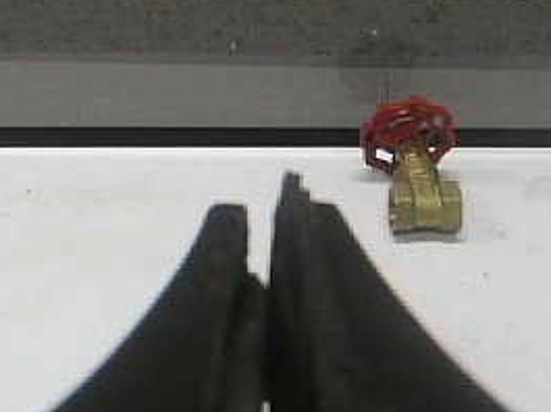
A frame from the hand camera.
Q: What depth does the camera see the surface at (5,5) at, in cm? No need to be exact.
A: 54 centimetres
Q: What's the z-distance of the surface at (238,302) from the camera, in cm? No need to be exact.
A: 10 centimetres
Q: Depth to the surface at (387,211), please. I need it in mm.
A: 520 millimetres
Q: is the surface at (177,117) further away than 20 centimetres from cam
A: Yes
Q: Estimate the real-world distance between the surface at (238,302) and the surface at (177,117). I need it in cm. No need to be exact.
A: 49 centimetres
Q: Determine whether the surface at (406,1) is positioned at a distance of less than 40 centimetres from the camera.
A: No
